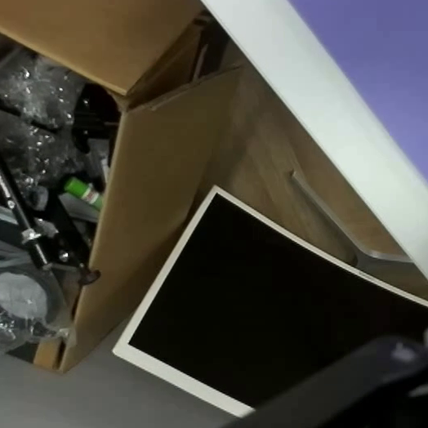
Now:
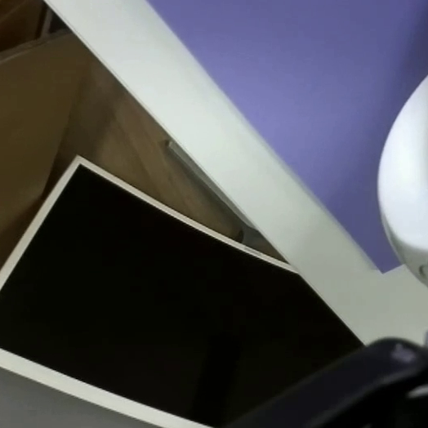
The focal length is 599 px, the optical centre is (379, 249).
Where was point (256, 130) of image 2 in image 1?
[399, 146]
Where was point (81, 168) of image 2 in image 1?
[217, 196]
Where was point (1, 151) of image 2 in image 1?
[158, 180]
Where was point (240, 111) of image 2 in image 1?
[387, 129]
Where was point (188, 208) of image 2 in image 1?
[308, 235]
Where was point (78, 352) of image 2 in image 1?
[213, 362]
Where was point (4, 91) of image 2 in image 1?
[165, 127]
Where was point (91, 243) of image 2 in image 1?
[225, 264]
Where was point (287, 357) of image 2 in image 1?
hidden
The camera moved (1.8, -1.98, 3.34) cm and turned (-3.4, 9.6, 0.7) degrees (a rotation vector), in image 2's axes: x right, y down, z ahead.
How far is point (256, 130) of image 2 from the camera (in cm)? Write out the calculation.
Same point in image 1: (399, 146)
Lens distortion: small
Corrected for the turn = (399, 146) rotated by (3.4, -9.6, -0.7) degrees = (296, 108)
Disparity in x = 296 − 256 = 40 px
Pixels from centre = 296 − 379 = -83 px
Depth = (focal length × move right − pixels from centre × move ahead) ÷ disparity = (599 × 1.8 − (-83) × 3.34) ÷ 40 = (1078.2 − (-277.22)) ÷ 40 = 1355.42 ÷ 40 = 33.9 cm
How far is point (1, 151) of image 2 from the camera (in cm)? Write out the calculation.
Same point in image 1: (158, 180)
Lens distortion: small
Corrected for the turn = (158, 180) rotated by (3.4, -9.6, -0.7) degrees = (31, 140)
Disparity in x = 31 − 1 = 30 px
Pixels from centre = 31 − 379 = -348 px
Depth = (focal length × move right − pixels from centre × move ahead) ÷ disparity = (599 × 1.8 − (-348) × 3.34) ÷ 30 = (1078.2 − (-1162.32)) ÷ 30 = 2240.52 ÷ 30 = 74.7 cm
